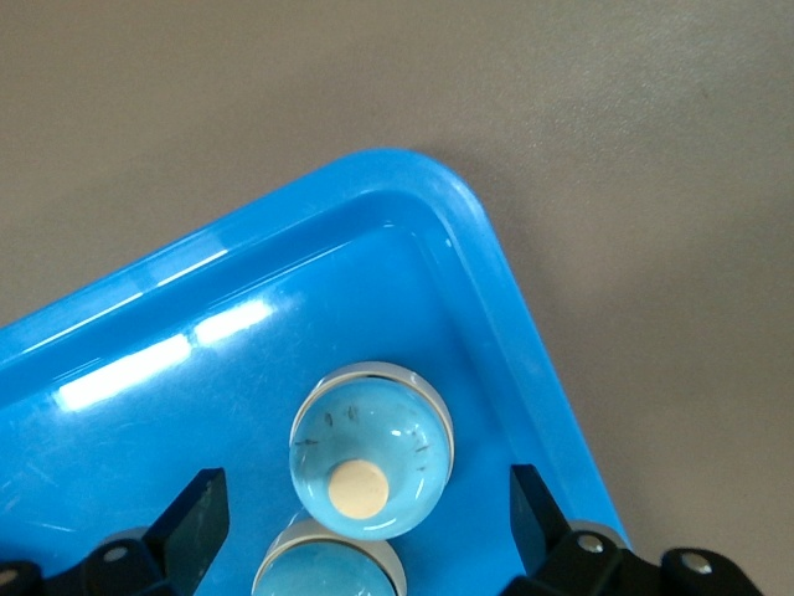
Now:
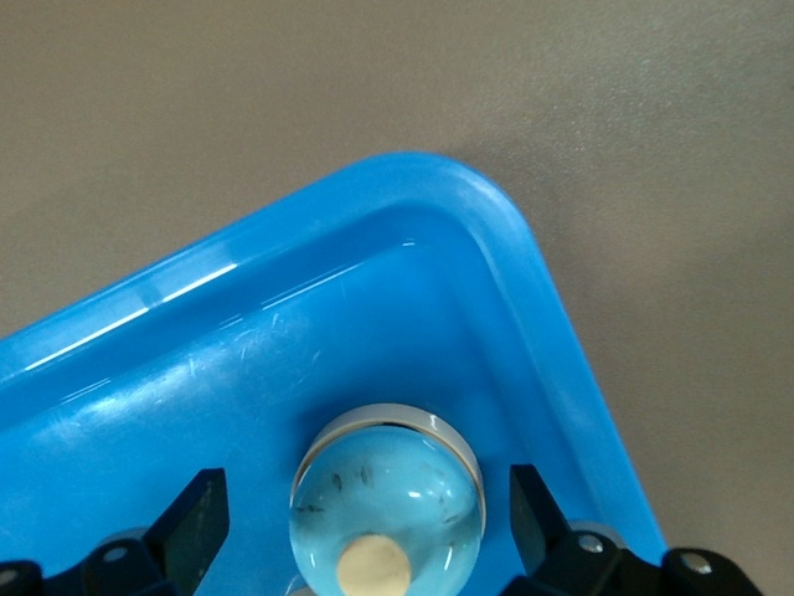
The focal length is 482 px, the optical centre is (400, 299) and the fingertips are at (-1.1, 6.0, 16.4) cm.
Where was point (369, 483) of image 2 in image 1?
[355, 420]
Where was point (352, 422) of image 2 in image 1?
[342, 375]
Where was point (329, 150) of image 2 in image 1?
[321, 147]
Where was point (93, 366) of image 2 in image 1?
[88, 347]
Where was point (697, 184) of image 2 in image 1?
[631, 175]
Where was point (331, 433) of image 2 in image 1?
[324, 386]
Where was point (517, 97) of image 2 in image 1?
[480, 102]
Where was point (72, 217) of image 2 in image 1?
[100, 204]
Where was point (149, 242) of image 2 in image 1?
[166, 226]
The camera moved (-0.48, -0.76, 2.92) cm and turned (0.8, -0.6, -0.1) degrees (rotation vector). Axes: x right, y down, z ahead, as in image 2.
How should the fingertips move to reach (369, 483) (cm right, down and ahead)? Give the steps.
Match in image 1: (355, 420)
Lens distortion: small
Corrected for the turn = (355, 420) rotated by (-0.8, 0.6, 0.1) degrees = (360, 427)
Shift in y = 427 - 483 = -56 px
Pixels from centre = 427 - 299 = 128 px
Depth = (focal length · move down - pixels from centre · move ahead) / shift = (482 · (-0.76) - 128 · 2.92) / (-56) = (-366.32 - 373.76) / (-56) = -740.08 / (-56) = 13.2 cm
Right of the camera = (x - centre x) · depth / focal length = (369 - 400) · 13.2 / 482 = -0.8 cm
Down from the camera = (y - centre y) · depth / focal length = (483 - 299) · 13.2 / 482 = 5.0 cm
From the fingertips = (right, down, depth) - fingertips = (-0.8, 5.0, 13.2) - (-1.1, 6.0, 16.4) = (0.3, -1.0, -3.2) cm
Is that point where the fingertips would close? maybe
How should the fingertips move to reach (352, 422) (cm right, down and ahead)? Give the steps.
Match in image 1: (342, 375)
Lens distortion: small
Corrected for the turn = (342, 375) rotated by (-0.8, 0.6, 0.1) degrees = (347, 382)
Shift in y = 382 - 422 = -40 px
Pixels from centre = 382 - 299 = 83 px
Depth = (focal length · move down - pixels from centre · move ahead) / shift = (482 · (-0.76) - 83 · 2.92) / (-40) = (-366.32 - 242.36) / (-40) = -608.68 / (-40) = 15.2 cm
Right of the camera = (x - centre x) · depth / focal length = (352 - 400) · 15.2 / 482 = -1.5 cm
Down from the camera = (y - centre y) · depth / focal length = (422 - 299) · 15.2 / 482 = 3.9 cm
From the fingertips = (right, down, depth) - fingertips = (-1.5, 3.9, 15.2) - (-1.1, 6.0, 16.4) = (-0.4, -2.1, -1.2) cm
Is that point where the fingertips would close? no
